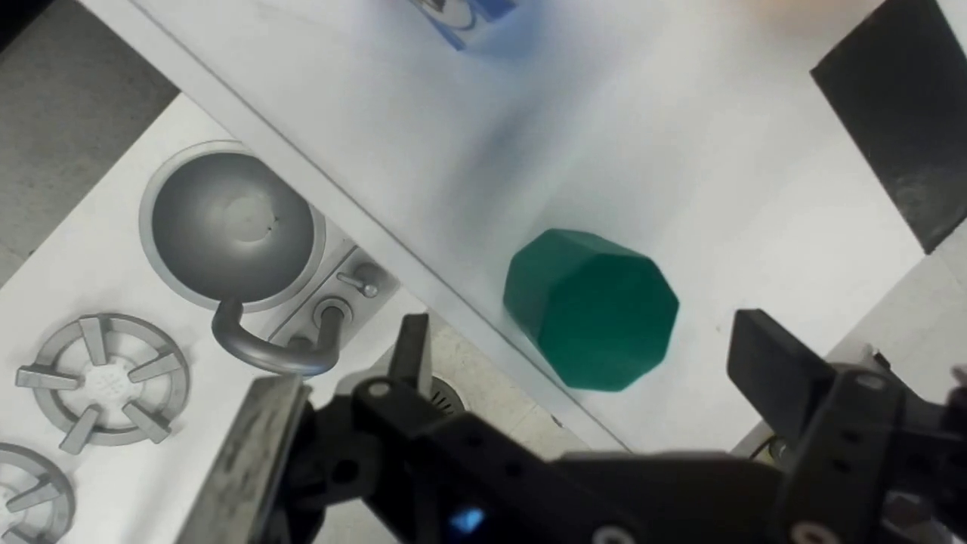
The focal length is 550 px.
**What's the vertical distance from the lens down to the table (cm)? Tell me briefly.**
It's 16.9 cm up.

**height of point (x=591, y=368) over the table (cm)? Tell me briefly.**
It's 4.1 cm up.

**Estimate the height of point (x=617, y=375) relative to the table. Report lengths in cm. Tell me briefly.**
Its height is 4.1 cm.

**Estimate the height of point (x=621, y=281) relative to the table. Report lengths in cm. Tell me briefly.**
Its height is 4.1 cm.

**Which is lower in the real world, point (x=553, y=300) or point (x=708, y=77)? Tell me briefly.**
It's point (x=708, y=77).

